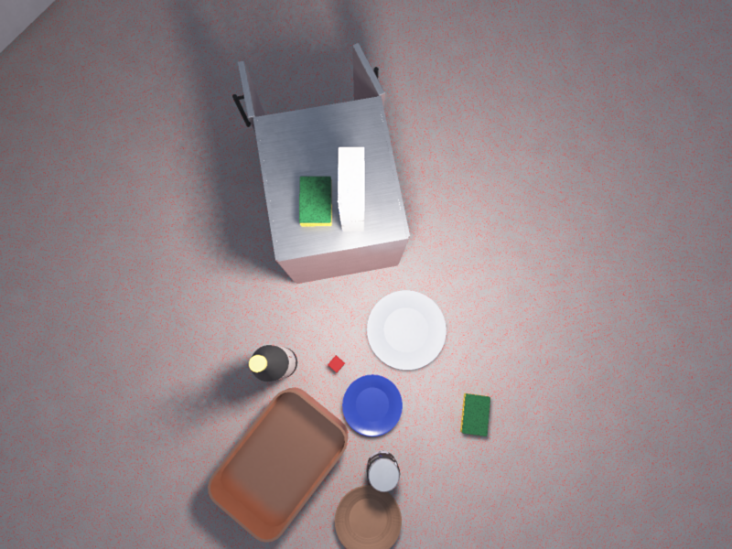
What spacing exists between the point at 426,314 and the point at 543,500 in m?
0.514

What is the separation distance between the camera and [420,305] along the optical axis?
4.111 feet

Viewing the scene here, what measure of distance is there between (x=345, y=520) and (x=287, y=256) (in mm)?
642

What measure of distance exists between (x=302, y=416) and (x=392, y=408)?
0.219 m

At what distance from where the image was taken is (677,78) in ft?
4.507

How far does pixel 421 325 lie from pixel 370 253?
0.917 ft

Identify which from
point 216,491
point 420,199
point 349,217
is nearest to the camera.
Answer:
point 349,217

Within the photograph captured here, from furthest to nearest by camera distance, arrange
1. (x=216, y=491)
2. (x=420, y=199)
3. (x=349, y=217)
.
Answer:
(x=420, y=199) > (x=216, y=491) > (x=349, y=217)

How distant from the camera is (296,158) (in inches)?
39.96

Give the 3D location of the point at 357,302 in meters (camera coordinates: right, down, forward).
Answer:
(-0.022, 0.070, 1.263)

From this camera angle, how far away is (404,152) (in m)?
1.331

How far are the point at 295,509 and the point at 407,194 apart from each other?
2.660 feet

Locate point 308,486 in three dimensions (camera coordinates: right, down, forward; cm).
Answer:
(-13.5, 49.9, 118.6)

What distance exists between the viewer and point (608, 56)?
138.3 centimetres

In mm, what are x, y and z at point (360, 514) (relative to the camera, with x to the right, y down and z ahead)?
(-14, 561, 1176)

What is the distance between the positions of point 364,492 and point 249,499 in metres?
0.271

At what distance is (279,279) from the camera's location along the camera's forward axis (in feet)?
4.170

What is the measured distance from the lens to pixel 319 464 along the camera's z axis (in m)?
1.195

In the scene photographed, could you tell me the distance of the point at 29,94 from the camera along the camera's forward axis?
1349mm

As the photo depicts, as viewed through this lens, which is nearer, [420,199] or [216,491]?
[216,491]

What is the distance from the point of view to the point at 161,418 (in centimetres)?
121.2

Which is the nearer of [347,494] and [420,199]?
[347,494]
